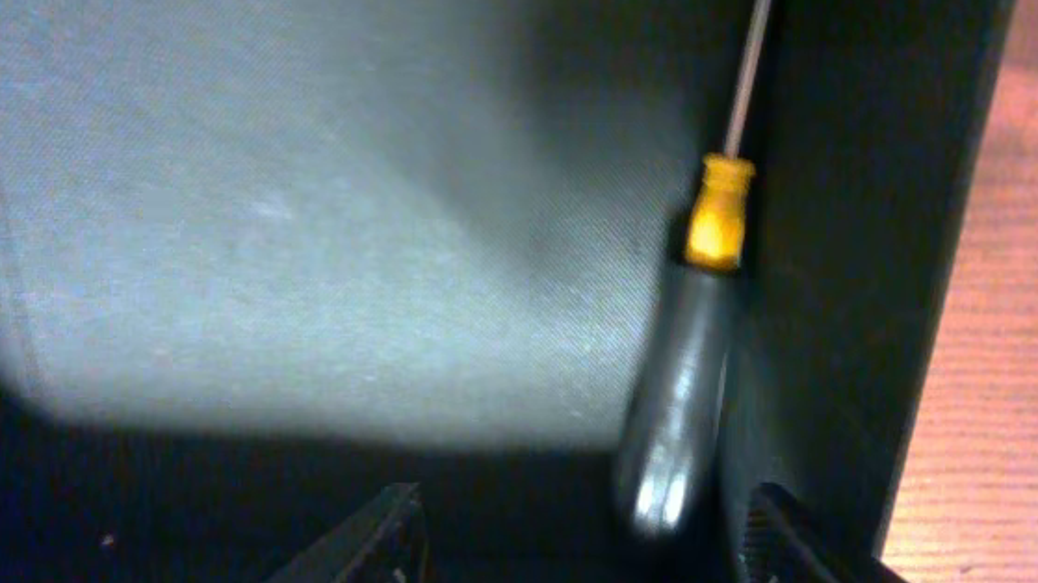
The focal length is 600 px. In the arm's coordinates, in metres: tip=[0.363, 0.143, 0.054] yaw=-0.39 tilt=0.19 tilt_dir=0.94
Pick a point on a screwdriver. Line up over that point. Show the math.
Screwdriver: pixel (665, 455)
Going straight down, the gripper lands at: (572, 390)
Gap right in the picture ≈ 0.023 m
Gap up in the picture ≈ -0.013 m
Picture right, in the arm's axes = (cos(yaw), sin(yaw)) = (cos(-0.39), sin(-0.39)) = (0.925, -0.380)
Picture up, in the arm's axes = (-sin(yaw), cos(yaw)) = (0.380, 0.925)
Move = gap right * picture right + gap up * picture up = 0.023 * (0.925, -0.380) + (-0.013) * (0.380, 0.925) = (0.016, -0.021) m
Target = tip + move = (0.363, 0.143) + (0.016, -0.021) = (0.379, 0.122) m
Length of the move = sqrt(0.016^2 + (-0.021)^2) = 0.026 m
Lined up before moving (within 0.02 m)? 0.026 >= 0.02, so no
